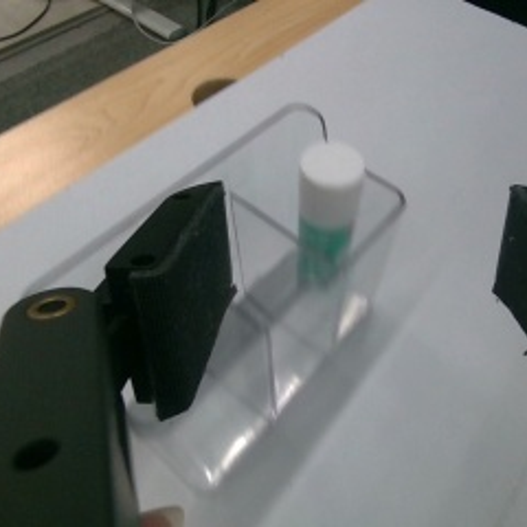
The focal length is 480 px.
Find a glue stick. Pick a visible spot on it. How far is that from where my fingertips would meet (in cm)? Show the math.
Where the fingertips would meet: pixel (355, 243), depth ≈ 10.8 cm
Glue stick: pixel (332, 159), depth ≈ 18.9 cm
Ahead = object depth - fingertip depth = 18.9 - 10.8 = 8.1 cm
Right of the fingertips ≈ -0.5 cm
Down from the fingertips ≈ -3.7 cm
Total distance = √(ahead² + right² + down²) = √(8.1² + (-0.5)² + (-3.7)²) = 8.9 cm
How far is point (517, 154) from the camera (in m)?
0.341
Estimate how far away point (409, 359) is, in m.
0.245
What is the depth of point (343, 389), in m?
0.233
